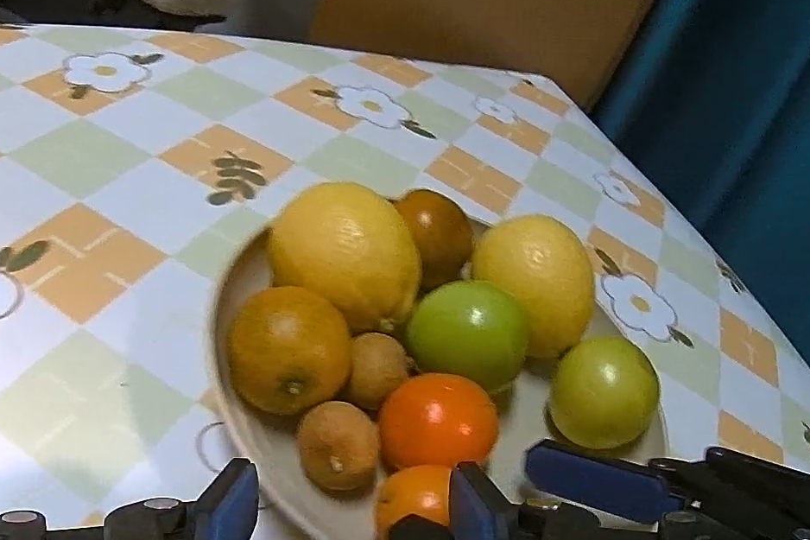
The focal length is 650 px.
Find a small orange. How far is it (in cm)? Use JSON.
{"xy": [439, 418], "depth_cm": 20.9}
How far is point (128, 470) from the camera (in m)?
0.20
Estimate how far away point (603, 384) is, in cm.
24.0
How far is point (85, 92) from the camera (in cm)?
33.9
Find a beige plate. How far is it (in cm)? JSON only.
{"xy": [247, 270], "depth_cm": 24.7}
